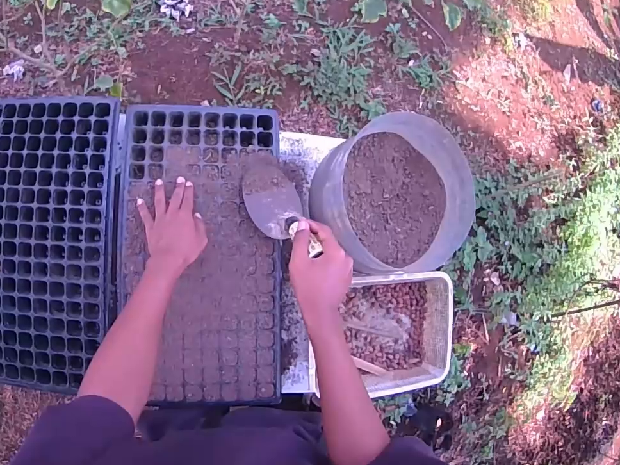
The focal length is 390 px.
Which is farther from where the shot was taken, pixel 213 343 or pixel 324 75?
pixel 324 75

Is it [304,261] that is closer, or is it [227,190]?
[304,261]

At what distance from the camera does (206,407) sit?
1.986 feet

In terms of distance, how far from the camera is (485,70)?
1.904 metres

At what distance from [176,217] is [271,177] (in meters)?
0.180

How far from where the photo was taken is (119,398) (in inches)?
13.56

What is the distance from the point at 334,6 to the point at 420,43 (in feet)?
1.516

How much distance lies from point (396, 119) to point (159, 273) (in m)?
0.429

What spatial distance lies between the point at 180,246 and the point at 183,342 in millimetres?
193

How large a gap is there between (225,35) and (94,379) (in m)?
1.435

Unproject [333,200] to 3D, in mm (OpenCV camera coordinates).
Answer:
(36, -47, 591)

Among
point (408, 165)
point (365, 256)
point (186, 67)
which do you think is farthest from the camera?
point (186, 67)

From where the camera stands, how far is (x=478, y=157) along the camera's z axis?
5.938 feet

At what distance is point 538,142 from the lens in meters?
1.943

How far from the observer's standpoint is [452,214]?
663 millimetres

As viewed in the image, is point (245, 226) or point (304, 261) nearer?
point (304, 261)

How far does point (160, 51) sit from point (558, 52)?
2.691 metres

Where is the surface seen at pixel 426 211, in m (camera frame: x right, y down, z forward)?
(0.211, -0.034, 0.691)

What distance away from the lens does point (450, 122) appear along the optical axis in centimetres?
175.5

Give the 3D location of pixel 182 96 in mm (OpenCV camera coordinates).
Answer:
(-467, -503, 1338)

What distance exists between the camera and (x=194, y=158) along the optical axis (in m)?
0.644

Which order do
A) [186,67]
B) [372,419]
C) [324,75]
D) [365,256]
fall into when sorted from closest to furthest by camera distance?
[372,419]
[365,256]
[186,67]
[324,75]

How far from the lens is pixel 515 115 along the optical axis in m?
1.953
